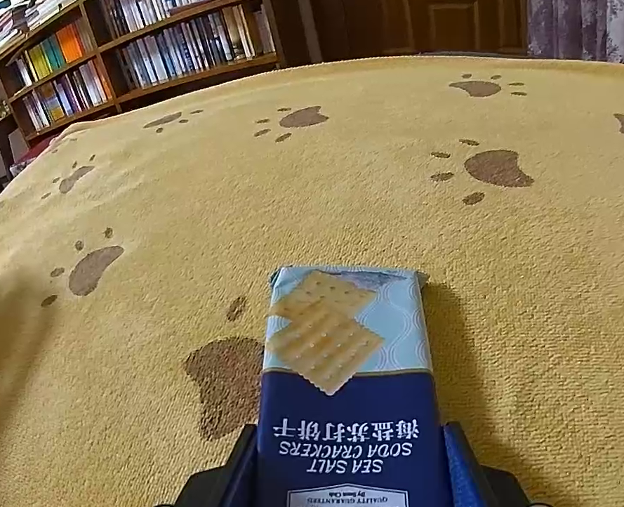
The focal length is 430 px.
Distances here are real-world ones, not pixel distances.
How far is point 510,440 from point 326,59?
5.606 feet

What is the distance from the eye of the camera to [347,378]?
0.119 metres

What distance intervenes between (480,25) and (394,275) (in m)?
1.554

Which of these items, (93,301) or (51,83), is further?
(51,83)

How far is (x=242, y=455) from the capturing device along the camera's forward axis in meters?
0.098

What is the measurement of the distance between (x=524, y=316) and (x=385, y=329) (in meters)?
0.058

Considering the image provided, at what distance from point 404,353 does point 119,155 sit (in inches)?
13.77

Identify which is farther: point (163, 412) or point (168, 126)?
point (168, 126)

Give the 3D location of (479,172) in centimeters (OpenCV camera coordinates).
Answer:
(9.1, -4.8, 22.6)

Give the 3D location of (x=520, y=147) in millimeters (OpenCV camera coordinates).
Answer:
(127, -70, 241)

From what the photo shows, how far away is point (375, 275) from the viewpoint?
0.151m

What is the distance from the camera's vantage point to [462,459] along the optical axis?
0.292 feet

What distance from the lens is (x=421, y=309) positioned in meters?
0.139

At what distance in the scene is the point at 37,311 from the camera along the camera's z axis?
9.00 inches

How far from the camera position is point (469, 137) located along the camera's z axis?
0.261 meters

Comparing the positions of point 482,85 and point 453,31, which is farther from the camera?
point 453,31

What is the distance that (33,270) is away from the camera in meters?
0.265
